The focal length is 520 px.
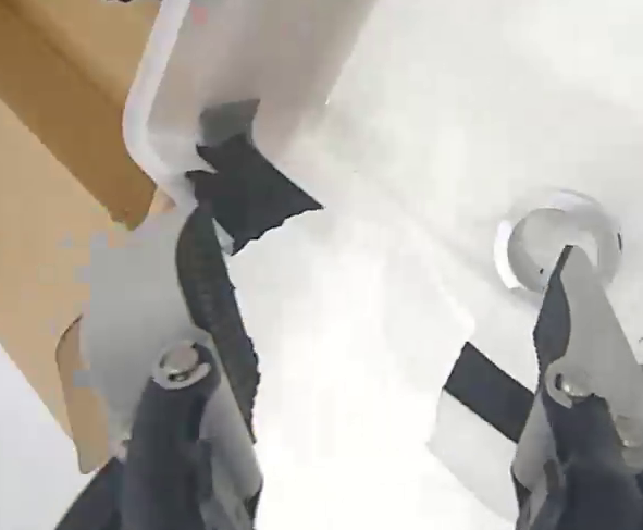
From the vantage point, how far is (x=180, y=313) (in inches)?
3.74

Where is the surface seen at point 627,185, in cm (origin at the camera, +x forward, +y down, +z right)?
(19.0, -3.1, 11.9)

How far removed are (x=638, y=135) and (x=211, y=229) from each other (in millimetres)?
166

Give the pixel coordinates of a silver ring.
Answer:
(561,233)

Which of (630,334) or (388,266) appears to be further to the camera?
(388,266)

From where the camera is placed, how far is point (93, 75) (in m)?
0.362

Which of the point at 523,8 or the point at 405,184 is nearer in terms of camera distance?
the point at 523,8

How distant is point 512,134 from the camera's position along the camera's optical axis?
0.211 metres

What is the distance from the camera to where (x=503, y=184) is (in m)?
0.218

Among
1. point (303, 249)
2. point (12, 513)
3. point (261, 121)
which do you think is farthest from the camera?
point (12, 513)

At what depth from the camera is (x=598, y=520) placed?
66 millimetres

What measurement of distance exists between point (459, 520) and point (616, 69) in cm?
22.8

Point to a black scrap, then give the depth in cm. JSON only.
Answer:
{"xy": [245, 199], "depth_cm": 20.1}

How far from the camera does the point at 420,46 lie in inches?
8.92

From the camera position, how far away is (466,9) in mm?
212

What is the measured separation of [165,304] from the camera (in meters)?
0.096

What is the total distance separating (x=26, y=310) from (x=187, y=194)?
0.349 m

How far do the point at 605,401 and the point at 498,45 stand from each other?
17.0 cm

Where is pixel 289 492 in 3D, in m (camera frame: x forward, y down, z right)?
(0.333, 0.143, -0.020)
